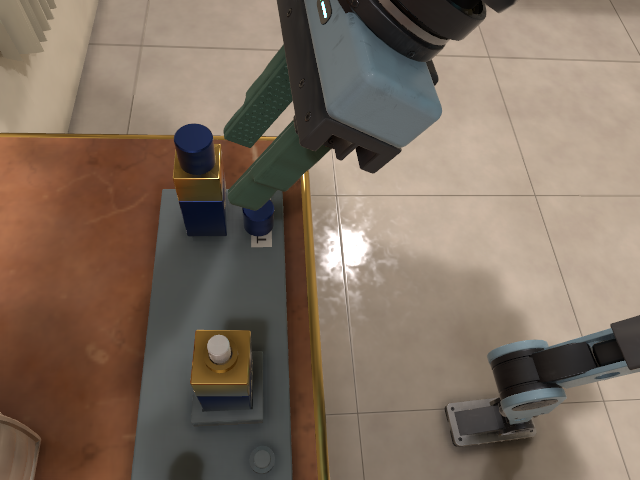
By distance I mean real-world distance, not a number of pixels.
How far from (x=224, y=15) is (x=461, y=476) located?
161.0cm

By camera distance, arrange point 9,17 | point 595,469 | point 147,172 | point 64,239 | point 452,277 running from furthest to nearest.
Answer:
point 452,277
point 595,469
point 9,17
point 147,172
point 64,239

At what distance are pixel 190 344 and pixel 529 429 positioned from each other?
3.104 feet

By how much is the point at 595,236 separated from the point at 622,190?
0.219 meters

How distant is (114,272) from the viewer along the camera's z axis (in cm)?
43.2

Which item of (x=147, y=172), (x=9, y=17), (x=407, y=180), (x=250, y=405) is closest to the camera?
(x=250, y=405)

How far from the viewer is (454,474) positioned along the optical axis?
3.637ft

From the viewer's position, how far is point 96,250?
441 mm

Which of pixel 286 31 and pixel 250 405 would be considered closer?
pixel 286 31

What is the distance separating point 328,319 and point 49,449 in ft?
3.040

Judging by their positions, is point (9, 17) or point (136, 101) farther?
point (136, 101)

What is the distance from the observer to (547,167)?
158.0 centimetres

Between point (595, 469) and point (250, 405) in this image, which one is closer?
point (250, 405)

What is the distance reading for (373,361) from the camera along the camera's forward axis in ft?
3.996

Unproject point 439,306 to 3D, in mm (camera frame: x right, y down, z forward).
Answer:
(307, 171, 1307)

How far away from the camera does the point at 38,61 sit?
4.214 ft

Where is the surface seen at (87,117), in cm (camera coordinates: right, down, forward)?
(-68.9, -36.3, 150.8)

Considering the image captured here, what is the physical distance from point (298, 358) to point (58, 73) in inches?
53.02

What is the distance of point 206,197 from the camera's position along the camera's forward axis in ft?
1.288

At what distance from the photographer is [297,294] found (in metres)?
0.438

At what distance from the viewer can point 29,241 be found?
439 mm

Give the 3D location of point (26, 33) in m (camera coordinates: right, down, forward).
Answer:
(-0.592, -0.416, 1.026)

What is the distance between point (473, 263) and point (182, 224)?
1080 mm
